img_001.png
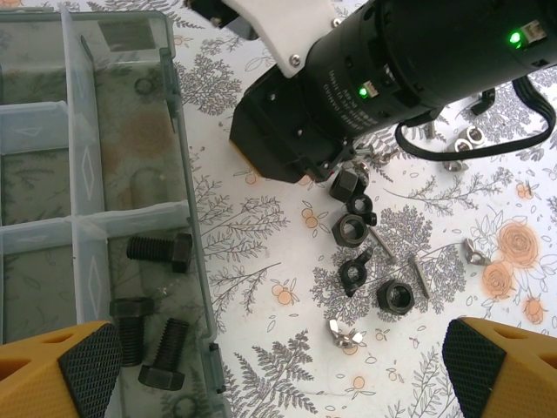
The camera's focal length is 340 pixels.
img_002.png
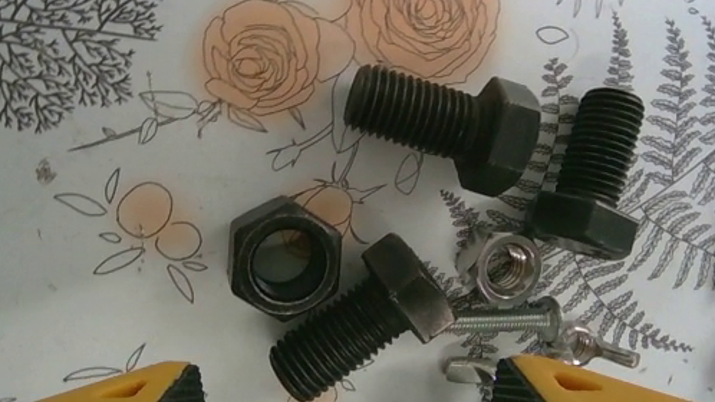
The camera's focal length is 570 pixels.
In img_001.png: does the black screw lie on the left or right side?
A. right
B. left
B. left
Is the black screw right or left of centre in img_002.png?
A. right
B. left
A. right
